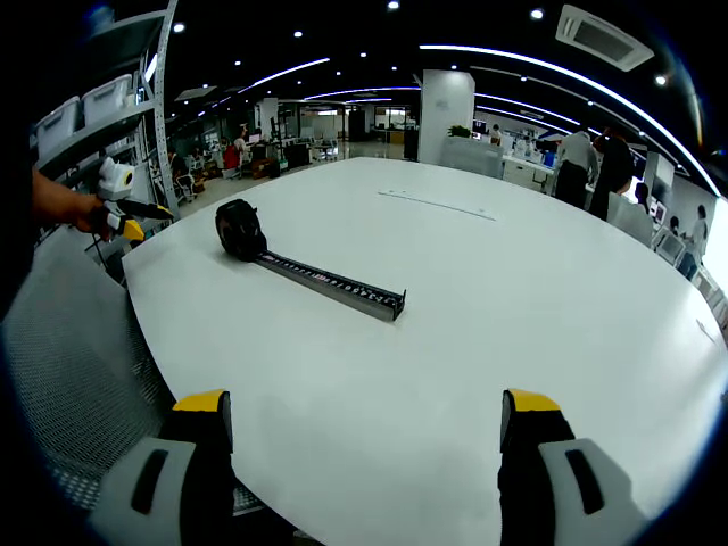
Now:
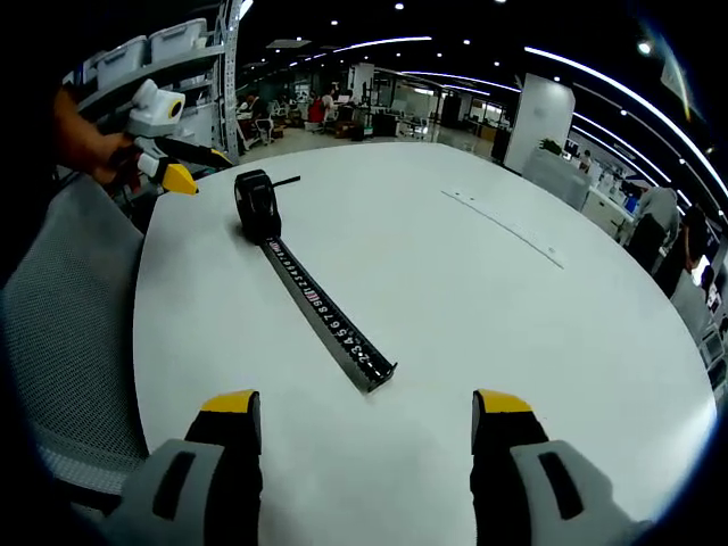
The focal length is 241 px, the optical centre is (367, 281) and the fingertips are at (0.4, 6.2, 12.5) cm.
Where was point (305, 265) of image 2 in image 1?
[302, 262]
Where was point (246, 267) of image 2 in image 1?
[248, 280]
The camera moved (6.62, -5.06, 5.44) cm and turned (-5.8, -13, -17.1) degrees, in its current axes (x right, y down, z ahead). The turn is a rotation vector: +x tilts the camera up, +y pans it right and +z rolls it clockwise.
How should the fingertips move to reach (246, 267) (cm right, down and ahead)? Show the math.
Match in image 1: (248, 280)
Lens distortion: small
With the camera's turn undone = (248, 280) rotated by (5.8, 13, 17.1) degrees = (317, 232)
Parallax in x = 317 - 246 = 71 px
Pixels from centre = 317 - 367 = -50 px
Depth = (focal length * move right - pixels from centre * move ahead) / parallax = (241 * 6.62 - (-50) * 5.44) / 71 = (1595.42 - (-272)) / 71 = 1867.42 / 71 = 26.3 cm
Right of the camera ~ -14.6 cm
Down from the camera ~ -1.6 cm
Offset = (right, down, depth) - fingertips = (-14.6, -1.6, 26.3) - (0.4, 6.2, 12.5) = (-15.0, -7.8, 13.8) cm
Would closing now pinch that exact spot? no
